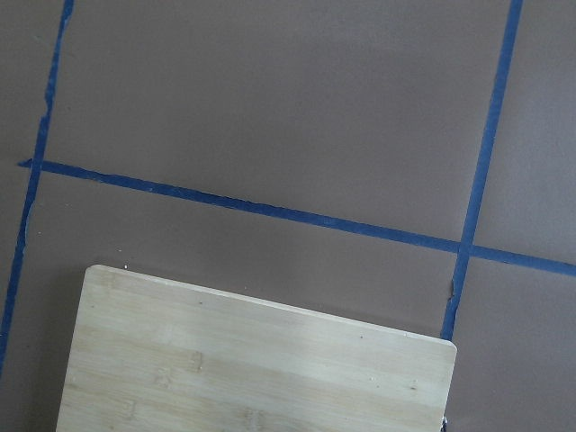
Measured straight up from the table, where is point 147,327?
Its height is 1.5 centimeters.

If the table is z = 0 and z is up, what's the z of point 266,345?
It's 1.5 centimeters up.

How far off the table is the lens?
The camera is at 37.4 centimeters.

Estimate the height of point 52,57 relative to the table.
Its height is 0.0 centimeters.

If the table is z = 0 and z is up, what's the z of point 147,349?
Its height is 1.6 centimeters.

